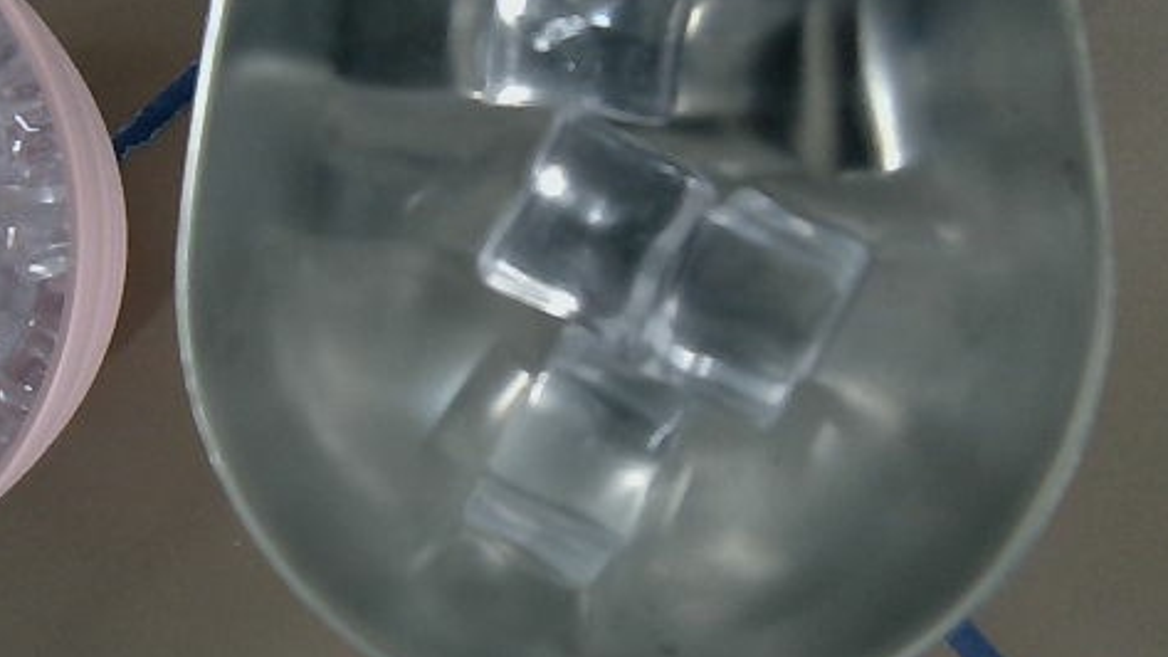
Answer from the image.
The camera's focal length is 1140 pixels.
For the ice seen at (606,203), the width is two centimetres.
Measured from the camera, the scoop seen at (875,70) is sixteen centimetres away.
